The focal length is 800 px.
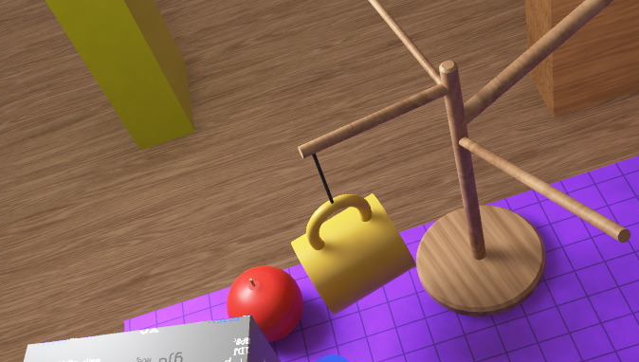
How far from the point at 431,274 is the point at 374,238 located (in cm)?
13.2

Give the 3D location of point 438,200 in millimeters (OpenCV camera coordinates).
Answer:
(261, 43, 1741)

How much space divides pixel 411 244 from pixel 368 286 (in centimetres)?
15.3

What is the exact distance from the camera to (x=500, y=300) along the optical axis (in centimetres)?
68.8

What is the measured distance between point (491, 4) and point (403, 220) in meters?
0.720

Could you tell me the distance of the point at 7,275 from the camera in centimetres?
191.8

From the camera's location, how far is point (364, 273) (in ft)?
2.015

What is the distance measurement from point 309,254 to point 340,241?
26 millimetres

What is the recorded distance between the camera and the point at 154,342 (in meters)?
0.519

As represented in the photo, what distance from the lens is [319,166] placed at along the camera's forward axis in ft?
1.837

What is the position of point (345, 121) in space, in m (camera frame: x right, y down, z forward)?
(0.064, -0.146, 1.963)

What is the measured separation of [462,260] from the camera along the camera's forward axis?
724mm

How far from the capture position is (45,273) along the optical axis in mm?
1891

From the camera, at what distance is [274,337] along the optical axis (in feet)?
2.314
